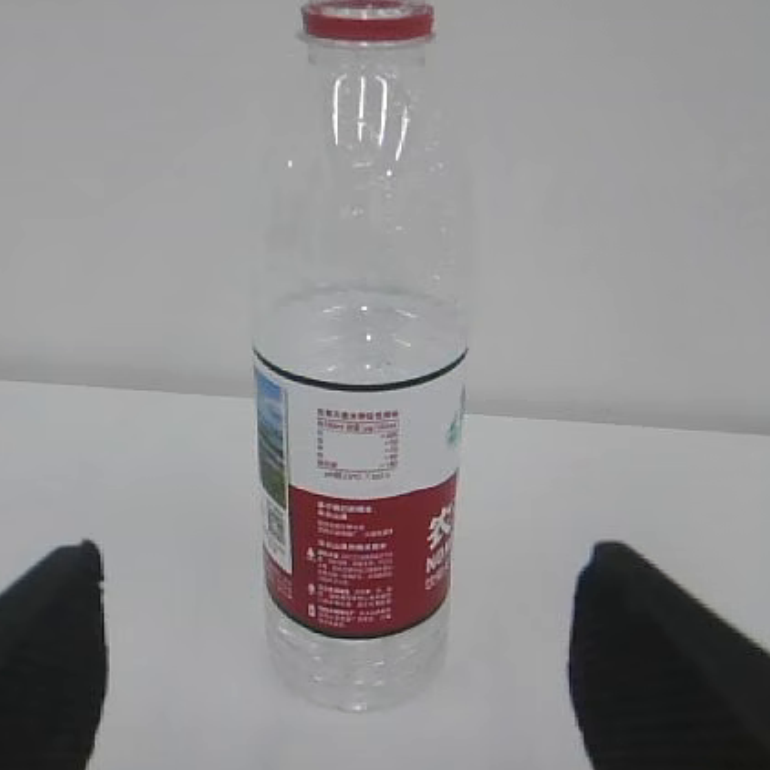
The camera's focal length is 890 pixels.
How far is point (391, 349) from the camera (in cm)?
23.0
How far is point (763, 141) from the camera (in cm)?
38.4
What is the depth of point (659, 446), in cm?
42.7
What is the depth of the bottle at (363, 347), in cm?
24.0
